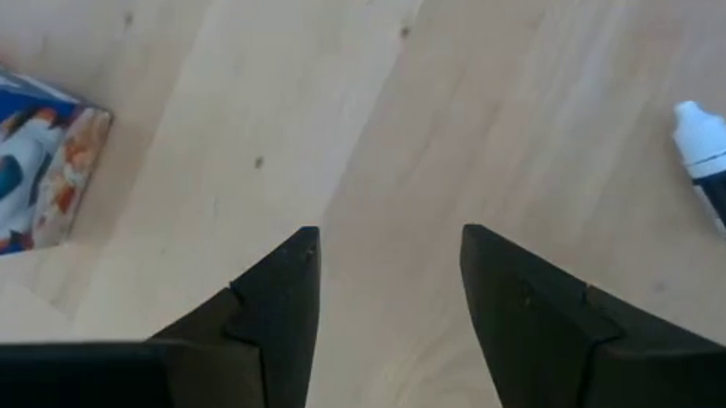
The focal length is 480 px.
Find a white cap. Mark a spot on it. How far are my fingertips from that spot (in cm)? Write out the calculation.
Where the fingertips would meet: at (388, 242), depth ≈ 11.0 cm
White cap: at (713, 151), depth ≈ 15.5 cm
Forward = object depth − fingertip depth = 15.5 − 11.0 = 4.5 cm
Right of the fingertips ≈ 11.1 cm
Down from the fingertips ≈ -2.1 cm
Distance = √(forward² + right² + down²) = √(4.5² + 11.1² + (-2.1)²) = 12.2 cm
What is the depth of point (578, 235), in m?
0.177
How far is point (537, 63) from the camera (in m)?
0.184
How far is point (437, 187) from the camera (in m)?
0.192
